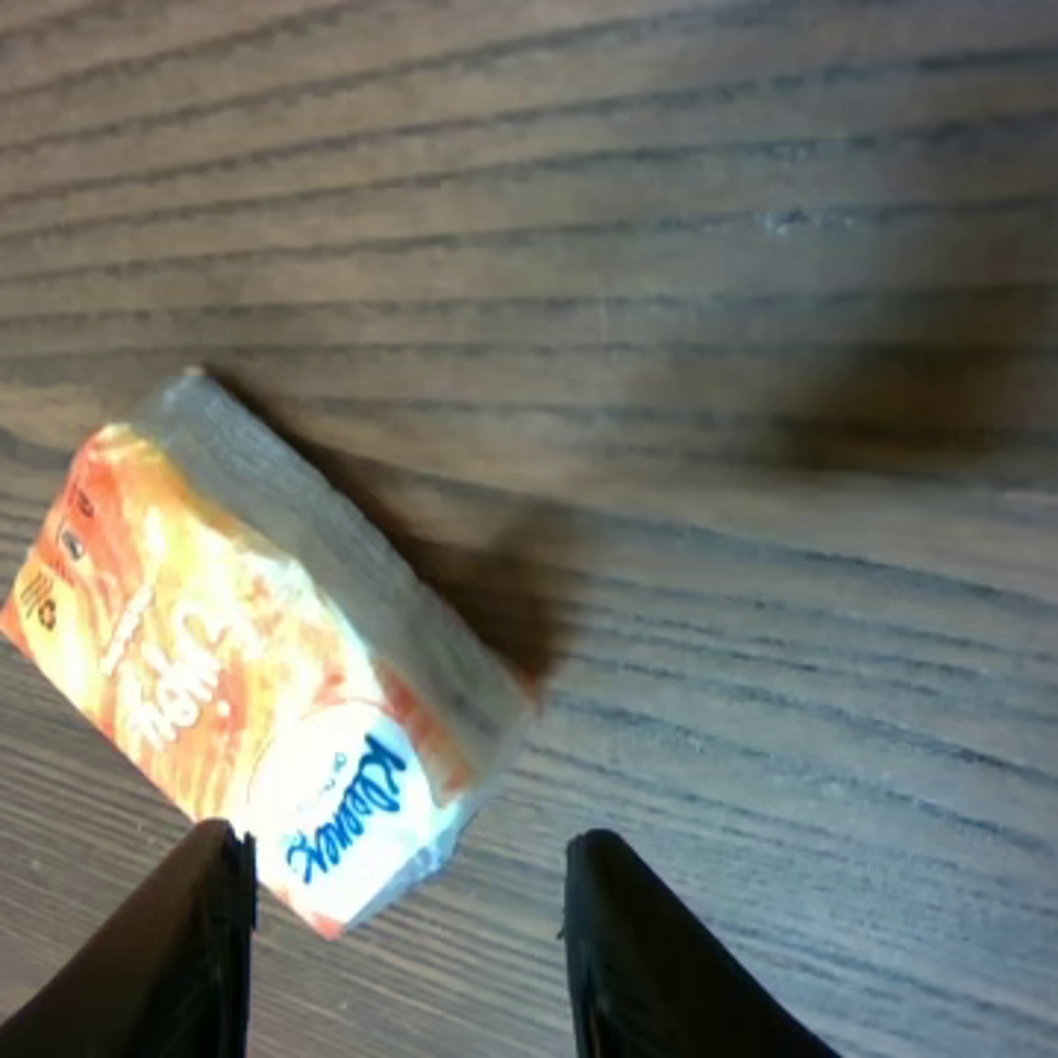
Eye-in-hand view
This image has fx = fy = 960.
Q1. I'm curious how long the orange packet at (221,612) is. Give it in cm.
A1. 7.3 centimetres, roughly.

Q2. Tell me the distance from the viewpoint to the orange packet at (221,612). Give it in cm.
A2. Depth: 12.7 centimetres.

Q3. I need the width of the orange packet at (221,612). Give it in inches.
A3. Roughly 2.0 inches.

